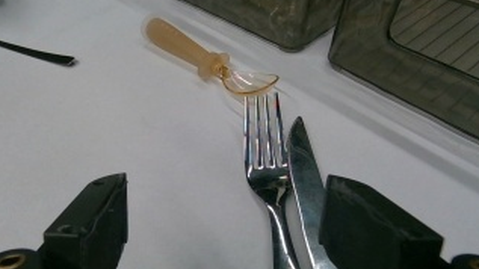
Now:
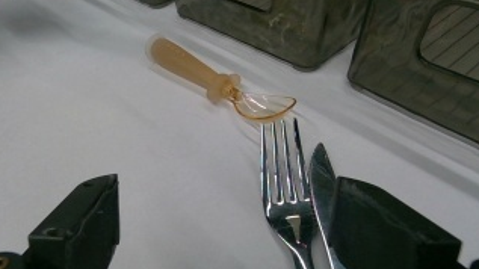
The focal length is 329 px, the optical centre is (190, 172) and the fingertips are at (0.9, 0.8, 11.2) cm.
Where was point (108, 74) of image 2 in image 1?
[105, 52]
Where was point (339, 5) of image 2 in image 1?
out of view
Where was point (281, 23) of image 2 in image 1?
[269, 6]
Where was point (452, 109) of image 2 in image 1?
[419, 88]
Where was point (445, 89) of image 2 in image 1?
[413, 70]
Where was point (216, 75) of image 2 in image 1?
[206, 53]
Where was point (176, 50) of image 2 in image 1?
[170, 30]
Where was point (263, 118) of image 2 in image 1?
[248, 93]
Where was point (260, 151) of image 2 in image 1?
[244, 121]
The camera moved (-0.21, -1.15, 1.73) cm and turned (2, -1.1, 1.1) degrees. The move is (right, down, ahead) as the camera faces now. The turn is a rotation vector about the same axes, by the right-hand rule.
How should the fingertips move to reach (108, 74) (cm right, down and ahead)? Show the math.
In image 1: (105, 52)
Lens distortion: small
Corrected for the turn = (105, 52) rotated by (-2, 1.1, -1.1) degrees = (111, 67)
Parallax in y = 67 - 74 = -7 px, too small to triangulate
Depth ≈ 25.4 cm
Right of the camera = (x - centre x) × depth / focal length = (108 - 190) × 25.4 / 329 = -6.3 cm
Down from the camera = (y - centre y) × depth / focal length = (74 - 172) × 25.4 / 329 = -7.6 cm
From the fingertips = (right, down, depth) - fingertips = (-6.3, -7.6, 25.4) - (0.9, 0.8, 11.2) = (-7.2, -8.4, 14.2) cm
Between the fingers? no
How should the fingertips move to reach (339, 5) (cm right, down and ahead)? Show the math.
In image 1: out of view, so can't triangulate
Depth ≈ 19.5 cm
Right of the camera = (x - centre x) × depth / focal length = (339 - 190) × 19.5 / 329 = 8.8 cm
Down from the camera = (y - centre y) × depth / focal length = (5 - 172) × 19.5 / 329 = -9.9 cm
From the fingertips = (right, down, depth) - fingertips = (8.8, -9.9, 19.5) - (0.9, 0.8, 11.2) = (7.9, -10.7, 8.3) cm
Between the fingers? no
